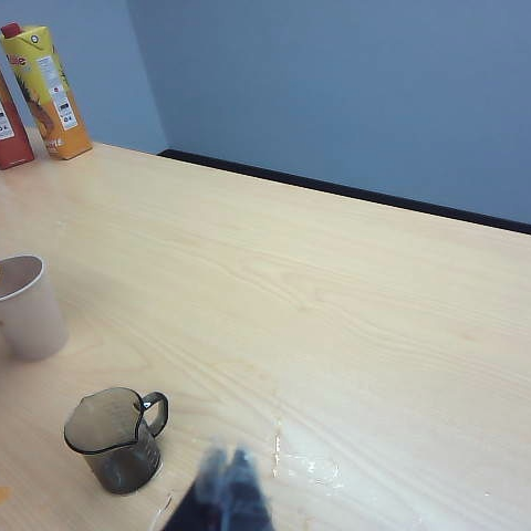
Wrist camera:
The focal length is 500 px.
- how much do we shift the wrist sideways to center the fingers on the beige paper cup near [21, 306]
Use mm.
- 240 mm left
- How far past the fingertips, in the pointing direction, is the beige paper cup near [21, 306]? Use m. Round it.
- about 0.32 m
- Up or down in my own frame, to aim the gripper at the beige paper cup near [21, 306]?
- down
